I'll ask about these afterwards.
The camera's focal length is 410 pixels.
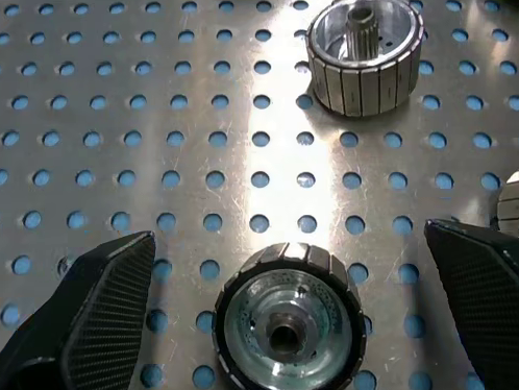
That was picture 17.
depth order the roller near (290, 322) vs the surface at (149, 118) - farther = surface at (149, 118)
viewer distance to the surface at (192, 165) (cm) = 14
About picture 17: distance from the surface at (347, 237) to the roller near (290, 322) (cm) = 4
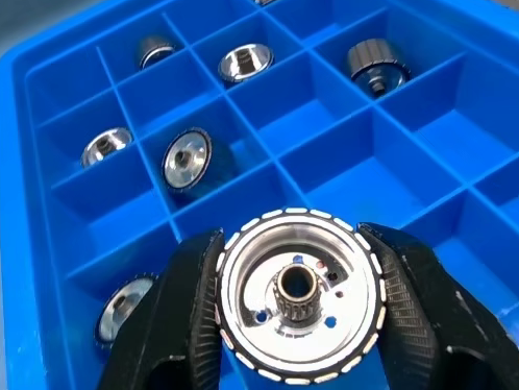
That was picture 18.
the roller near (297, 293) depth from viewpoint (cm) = 9
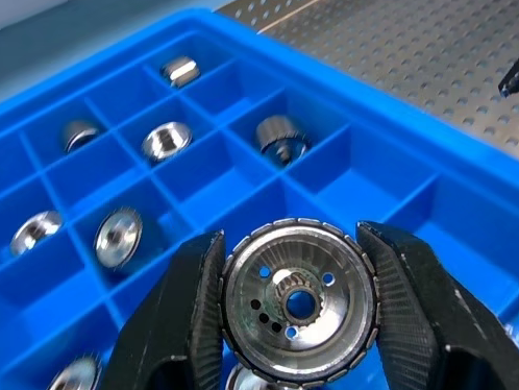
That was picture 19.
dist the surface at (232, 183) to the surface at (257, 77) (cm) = 8
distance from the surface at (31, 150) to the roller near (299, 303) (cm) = 24
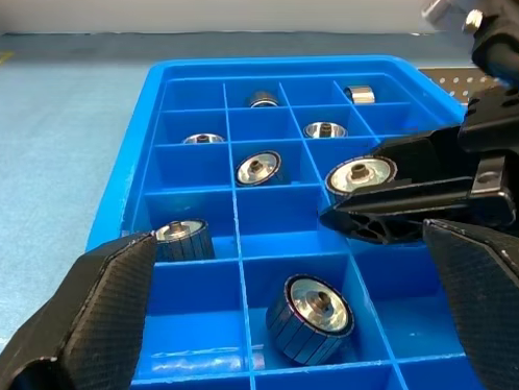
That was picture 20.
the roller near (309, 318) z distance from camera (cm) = 17
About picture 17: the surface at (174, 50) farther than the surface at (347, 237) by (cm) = 3
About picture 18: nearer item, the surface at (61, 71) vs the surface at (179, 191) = surface at (179, 191)
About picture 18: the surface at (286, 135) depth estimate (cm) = 23
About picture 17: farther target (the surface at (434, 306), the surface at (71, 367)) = surface at (434, 306)
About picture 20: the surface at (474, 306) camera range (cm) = 8
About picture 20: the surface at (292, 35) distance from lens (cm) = 65
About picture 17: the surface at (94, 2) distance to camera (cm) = 17
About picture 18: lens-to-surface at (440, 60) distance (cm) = 20
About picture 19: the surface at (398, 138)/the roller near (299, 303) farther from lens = surface at (398, 138)
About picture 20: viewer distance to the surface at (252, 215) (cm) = 25
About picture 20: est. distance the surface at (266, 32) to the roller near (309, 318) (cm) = 58
